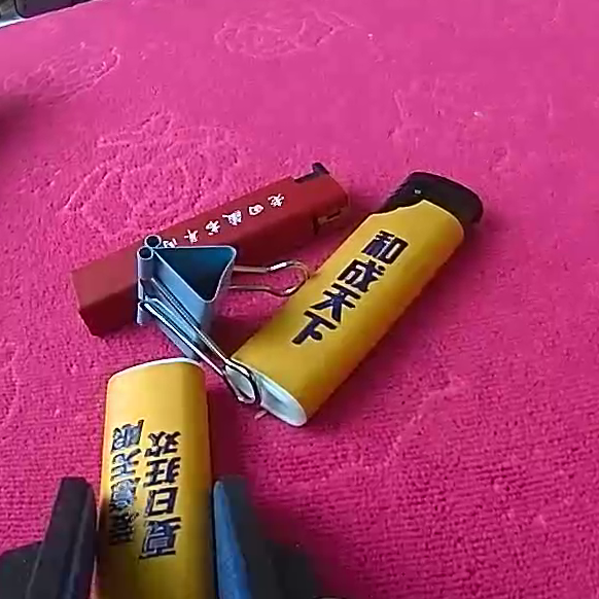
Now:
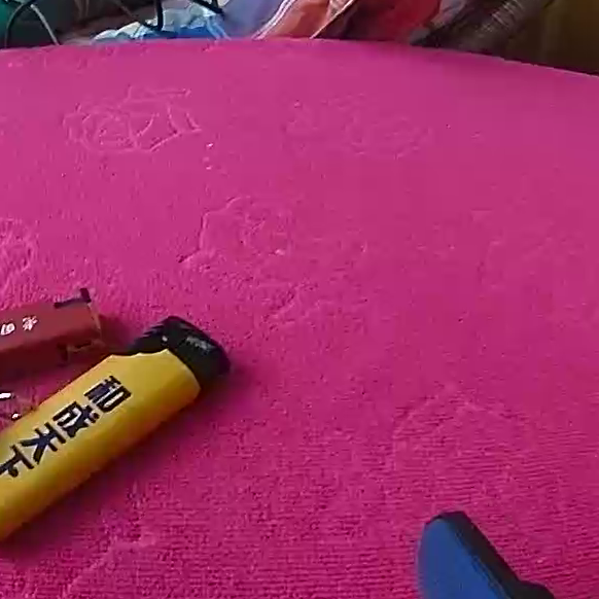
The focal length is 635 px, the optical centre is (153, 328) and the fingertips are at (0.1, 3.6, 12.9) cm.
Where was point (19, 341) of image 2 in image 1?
[271, 218]
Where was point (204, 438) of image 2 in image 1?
[476, 283]
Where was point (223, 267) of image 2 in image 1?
[432, 134]
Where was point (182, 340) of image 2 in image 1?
[435, 190]
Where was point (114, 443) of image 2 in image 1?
[404, 293]
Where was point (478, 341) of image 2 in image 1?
out of view
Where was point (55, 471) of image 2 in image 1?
[358, 328]
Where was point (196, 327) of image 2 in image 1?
[443, 178]
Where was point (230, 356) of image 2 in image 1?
[481, 200]
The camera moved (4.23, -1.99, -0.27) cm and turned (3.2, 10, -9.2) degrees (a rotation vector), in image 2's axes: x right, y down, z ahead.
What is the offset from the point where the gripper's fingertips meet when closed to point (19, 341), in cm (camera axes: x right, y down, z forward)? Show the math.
Same point in image 1: (271, 218)
Lens distortion: small
With the camera's turn undone = (271, 218) rotated by (-3.2, -10, 9.2) degrees = (172, 267)
Shift in x = 172 - 19 = 153 px
Pixels from centre = 172 - 153 = 19 px
Depth = (focal length * move right - pixels from centre * move ahead) / shift = (635 * 4.23 - 19 * (-0.27)) / 153 = (2686.05 - (-5.13)) / 153 = 2691.18 / 153 = 17.6 cm
Right of the camera = (x - centre x) * depth / focal length = (19 - 153) * 17.6 / 635 = -3.7 cm
Down from the camera = (y - centre y) * depth / focal length = (341 - 328) * 17.6 / 635 = 0.4 cm
Offset = (right, down, depth) - fingertips = (-3.7, 0.4, 17.6) - (0.1, 3.6, 12.9) = (-3.8, -3.2, 4.7) cm
Would the fingertips close on that exact spot? no
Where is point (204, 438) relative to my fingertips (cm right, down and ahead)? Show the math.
Same point in image 1: (476, 283)
Lens distortion: too large to triangulate
Estimated depth ~ 15.9 cm
Right of the camera = (x - centre x) * depth / focal length = (204 - 153) * 15.9 / 635 = 1.3 cm
Down from the camera = (y - centre y) * depth / focal length = (438 - 328) * 15.9 / 635 = 2.8 cm
Offset = (right, down, depth) - fingertips = (1.3, 2.8, 15.9) - (0.1, 3.6, 12.9) = (1.2, -0.8, 3.0) cm
Would the fingertips close on that exact spot? no
